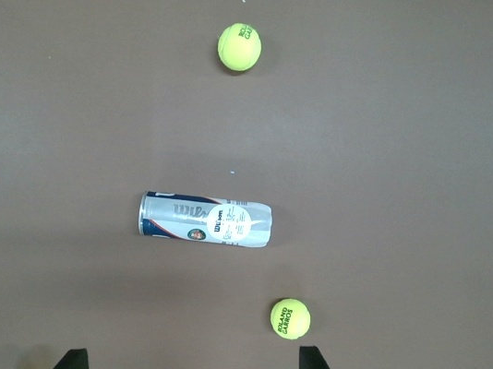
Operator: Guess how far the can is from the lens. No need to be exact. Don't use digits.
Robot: fifty-six centimetres
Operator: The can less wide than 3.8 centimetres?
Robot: no
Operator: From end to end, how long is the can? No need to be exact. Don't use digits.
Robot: twenty-one centimetres
